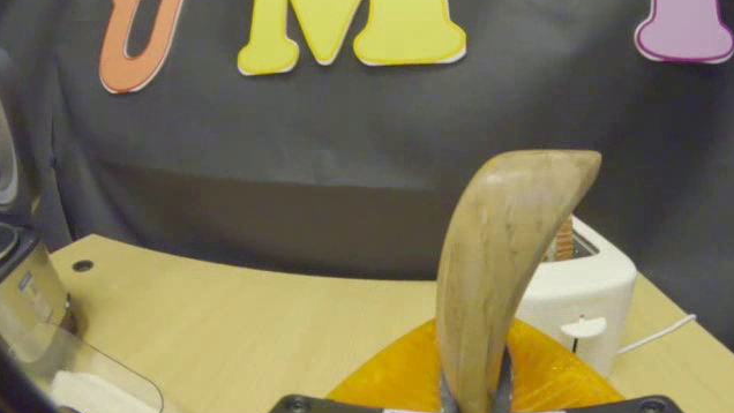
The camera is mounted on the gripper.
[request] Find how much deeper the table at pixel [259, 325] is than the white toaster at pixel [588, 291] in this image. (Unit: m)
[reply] 0.244m
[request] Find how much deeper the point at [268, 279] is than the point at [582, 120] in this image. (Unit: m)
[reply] 0.221m
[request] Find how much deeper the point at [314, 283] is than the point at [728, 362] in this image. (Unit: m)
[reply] 0.363m
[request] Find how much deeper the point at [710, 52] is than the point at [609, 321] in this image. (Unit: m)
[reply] 0.048m
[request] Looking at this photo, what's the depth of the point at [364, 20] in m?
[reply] 0.447m
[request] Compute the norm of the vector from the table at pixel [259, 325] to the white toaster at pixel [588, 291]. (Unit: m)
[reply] 0.403m
